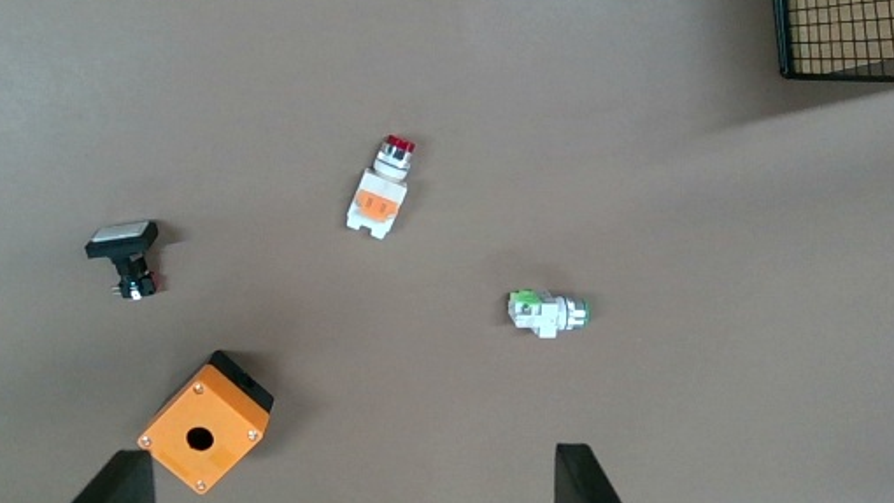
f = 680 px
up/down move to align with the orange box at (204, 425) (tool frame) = 148 mm down.
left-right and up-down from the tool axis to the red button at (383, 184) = 5 mm to the left, then 45 mm up.
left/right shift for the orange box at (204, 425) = 150 mm to the left.
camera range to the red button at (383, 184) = 548 mm.
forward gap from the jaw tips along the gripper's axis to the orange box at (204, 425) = 371 mm.
